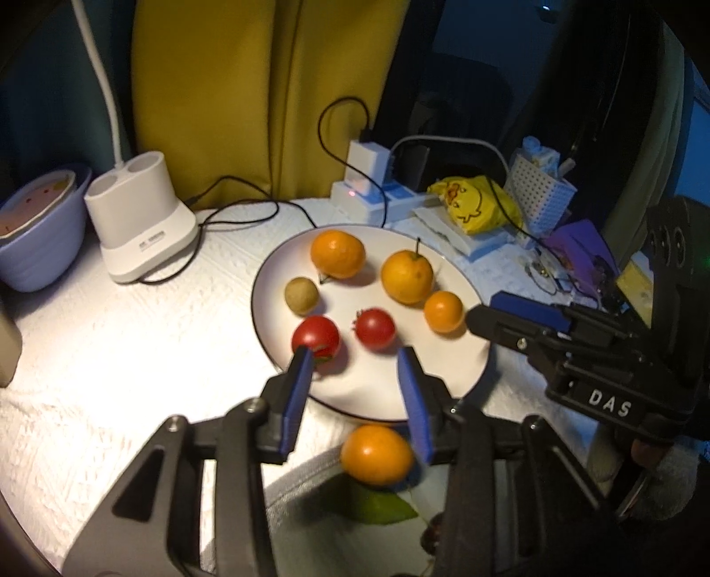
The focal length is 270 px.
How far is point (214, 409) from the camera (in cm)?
13.7
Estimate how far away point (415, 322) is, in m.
0.212
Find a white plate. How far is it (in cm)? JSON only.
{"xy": [358, 385], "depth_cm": 16.6}
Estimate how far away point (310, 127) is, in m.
0.254
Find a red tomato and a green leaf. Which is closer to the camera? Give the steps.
Red tomato: at (376, 329), depth ≈ 16.8 cm
Green leaf: at (346, 497), depth ≈ 11.4 cm
Comparison: 11.4 < 16.8
Closer to the camera: green leaf
